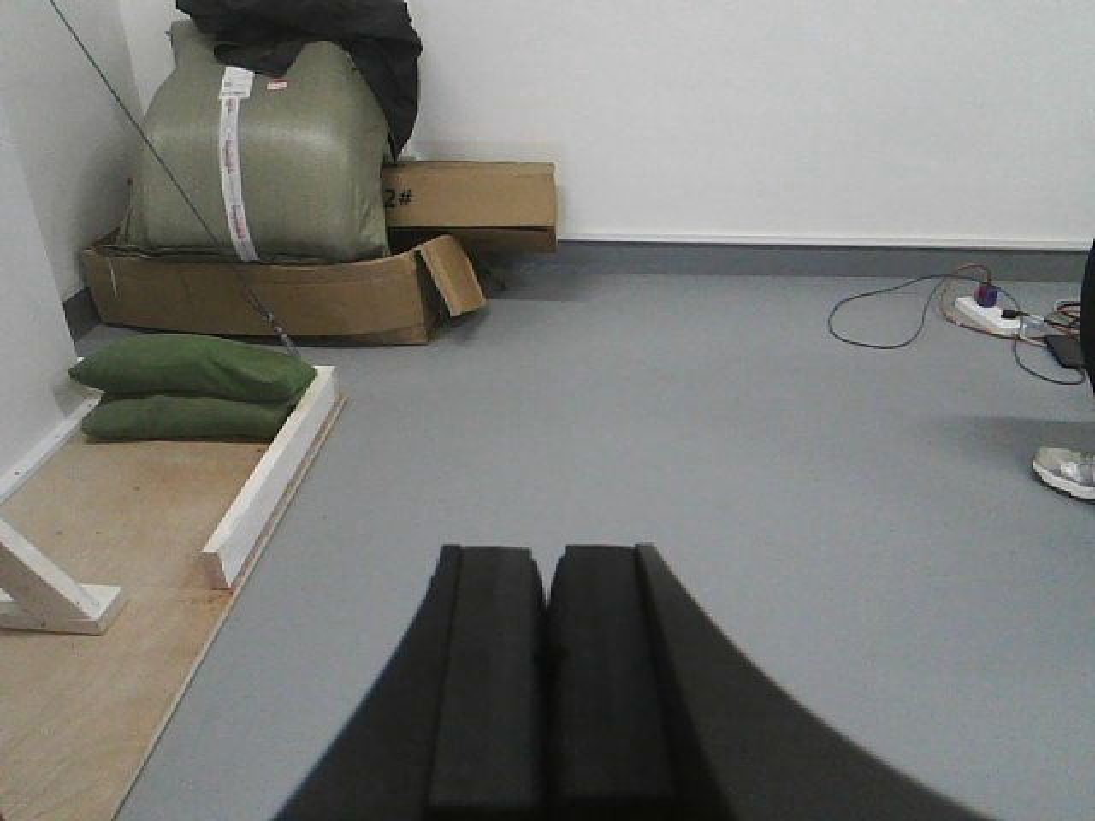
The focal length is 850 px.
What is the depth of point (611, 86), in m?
2.45
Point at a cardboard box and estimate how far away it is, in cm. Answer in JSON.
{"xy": [389, 300], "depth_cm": 217.1}
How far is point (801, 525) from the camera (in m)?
1.59
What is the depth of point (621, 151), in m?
2.54
